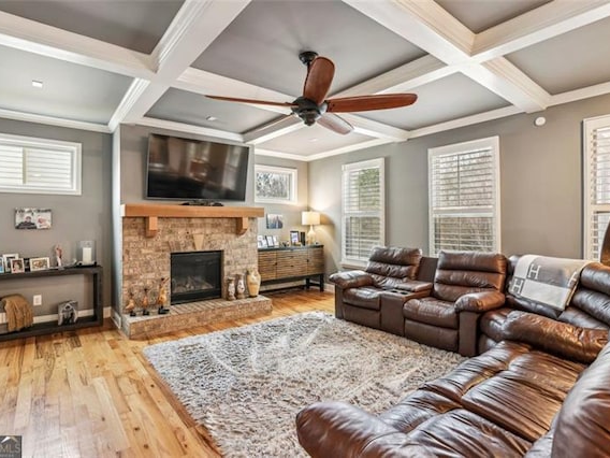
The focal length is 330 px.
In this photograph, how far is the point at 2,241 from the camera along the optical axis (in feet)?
13.0

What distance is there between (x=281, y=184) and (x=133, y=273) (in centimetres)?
340

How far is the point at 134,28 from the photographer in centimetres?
239

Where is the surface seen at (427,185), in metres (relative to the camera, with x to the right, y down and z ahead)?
(1.85, -0.66, 5.07)

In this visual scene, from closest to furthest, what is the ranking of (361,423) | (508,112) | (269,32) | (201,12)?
(361,423)
(201,12)
(269,32)
(508,112)

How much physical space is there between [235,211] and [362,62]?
2791 millimetres

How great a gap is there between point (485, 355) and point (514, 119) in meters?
3.22

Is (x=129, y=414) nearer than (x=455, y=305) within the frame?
Yes

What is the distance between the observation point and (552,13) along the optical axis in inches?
86.7

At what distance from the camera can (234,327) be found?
423 cm

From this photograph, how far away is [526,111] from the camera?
3996 millimetres

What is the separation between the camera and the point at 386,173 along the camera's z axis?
5.67 metres

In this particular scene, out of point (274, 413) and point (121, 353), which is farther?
point (121, 353)

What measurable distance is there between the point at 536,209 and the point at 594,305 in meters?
1.68

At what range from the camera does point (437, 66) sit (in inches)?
111

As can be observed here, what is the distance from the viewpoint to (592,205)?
11.9ft

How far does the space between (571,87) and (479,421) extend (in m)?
3.72

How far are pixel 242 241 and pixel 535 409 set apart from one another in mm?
4249

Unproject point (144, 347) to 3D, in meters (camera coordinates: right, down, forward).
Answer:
(-1.74, 1.28, 3.55)

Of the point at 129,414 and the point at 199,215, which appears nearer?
the point at 129,414

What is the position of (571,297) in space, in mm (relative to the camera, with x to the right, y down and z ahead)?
(2291, 586, 2909)

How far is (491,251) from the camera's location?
175 inches

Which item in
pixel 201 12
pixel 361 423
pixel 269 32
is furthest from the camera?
pixel 269 32
